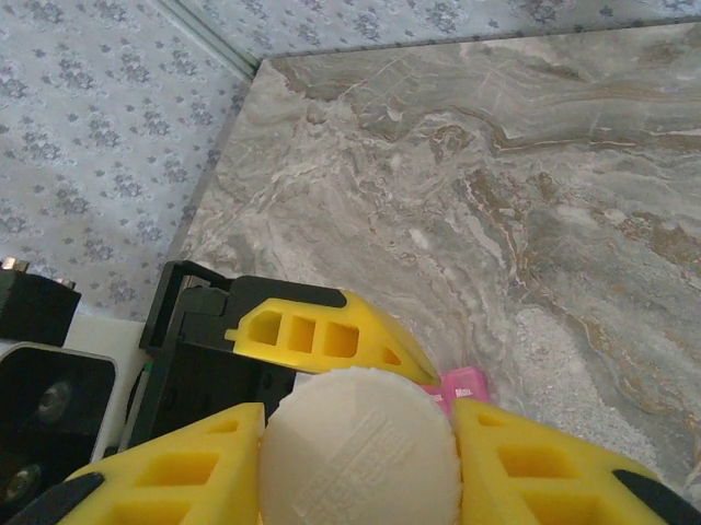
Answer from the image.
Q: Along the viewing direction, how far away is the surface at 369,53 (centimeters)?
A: 61.3 cm
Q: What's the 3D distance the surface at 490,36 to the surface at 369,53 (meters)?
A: 0.179 m
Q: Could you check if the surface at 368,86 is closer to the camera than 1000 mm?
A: yes
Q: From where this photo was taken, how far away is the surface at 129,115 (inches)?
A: 27.1 in
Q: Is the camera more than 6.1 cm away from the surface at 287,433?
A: yes
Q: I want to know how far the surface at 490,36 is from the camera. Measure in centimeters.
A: 50.6 cm
